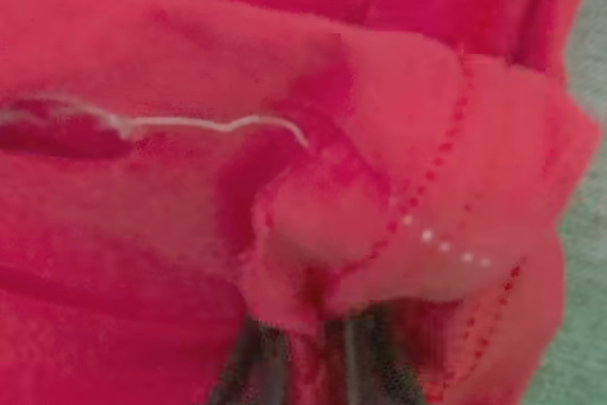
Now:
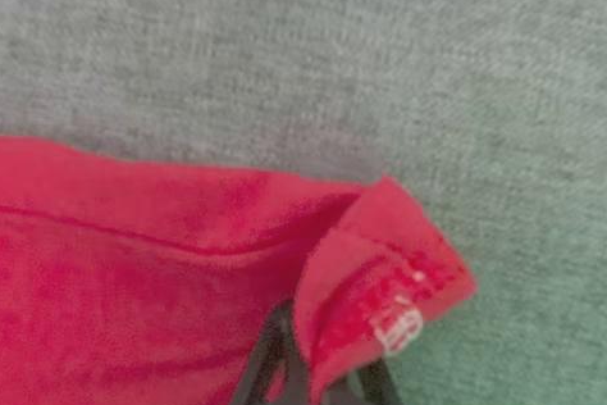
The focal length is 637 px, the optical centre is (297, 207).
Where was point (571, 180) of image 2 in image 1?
out of view
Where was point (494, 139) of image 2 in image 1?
out of view
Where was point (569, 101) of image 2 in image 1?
out of view
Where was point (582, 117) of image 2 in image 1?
out of view
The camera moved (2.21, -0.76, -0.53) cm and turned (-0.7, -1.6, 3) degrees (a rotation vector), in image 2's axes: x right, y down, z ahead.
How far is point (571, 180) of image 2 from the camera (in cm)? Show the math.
In image 1: out of view, so can't triangulate
Estimated depth ≈ 9.4 cm
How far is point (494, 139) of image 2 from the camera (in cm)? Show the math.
In image 1: out of view, so can't triangulate
Estimated depth ≈ 9.4 cm
